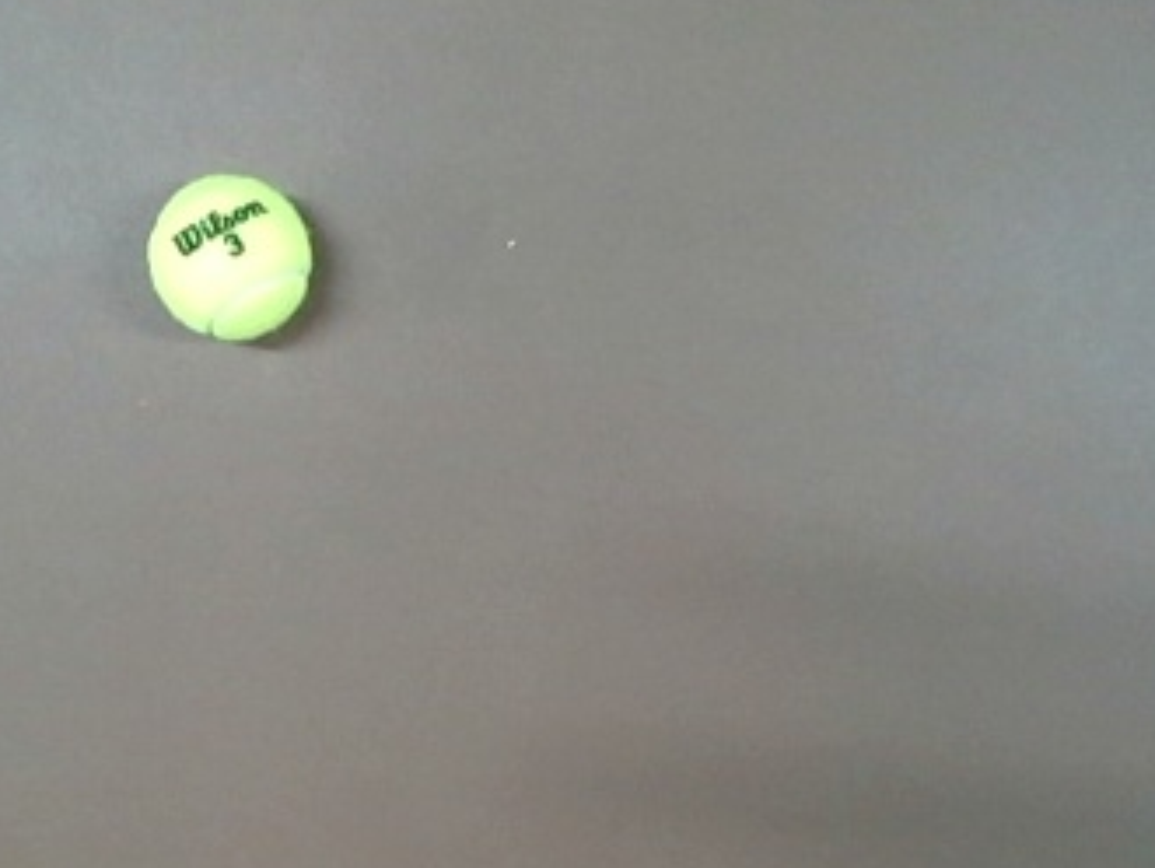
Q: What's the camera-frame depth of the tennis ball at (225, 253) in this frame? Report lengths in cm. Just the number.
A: 55.4
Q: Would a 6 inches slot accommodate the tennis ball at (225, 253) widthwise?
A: yes
